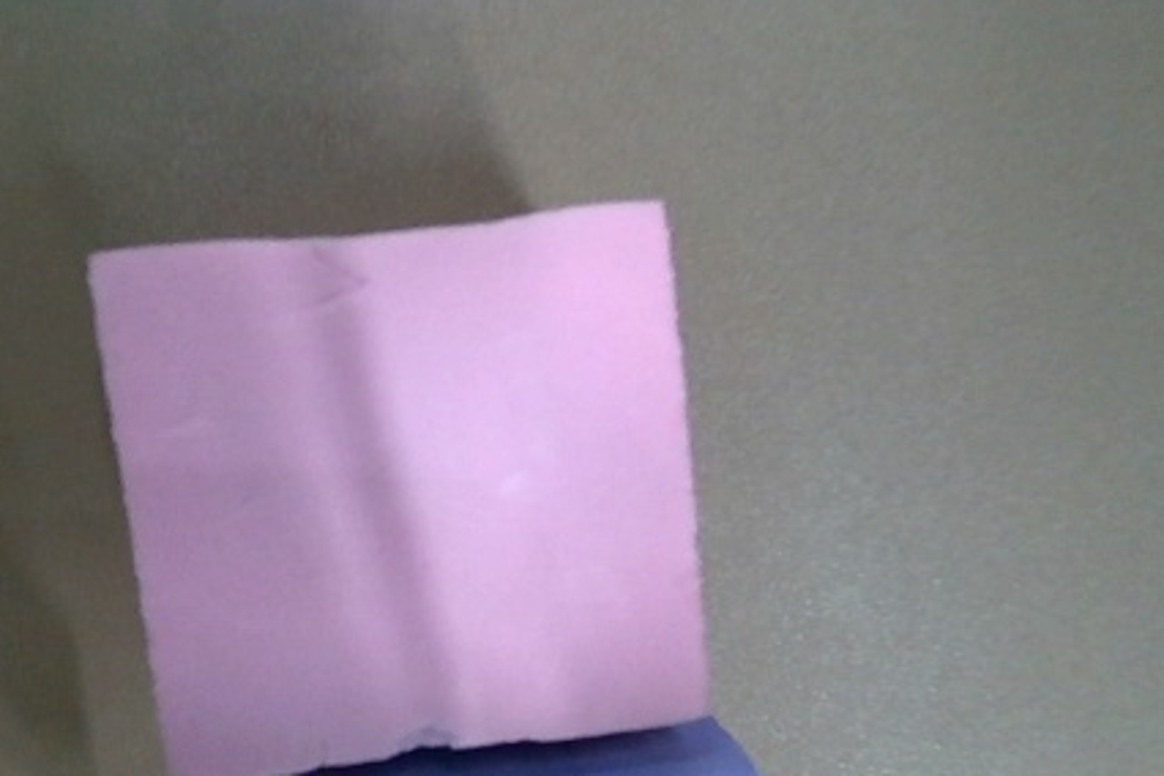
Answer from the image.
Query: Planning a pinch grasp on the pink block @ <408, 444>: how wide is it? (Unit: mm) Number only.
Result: 61
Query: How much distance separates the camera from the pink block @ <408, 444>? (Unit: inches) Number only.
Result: 4.6
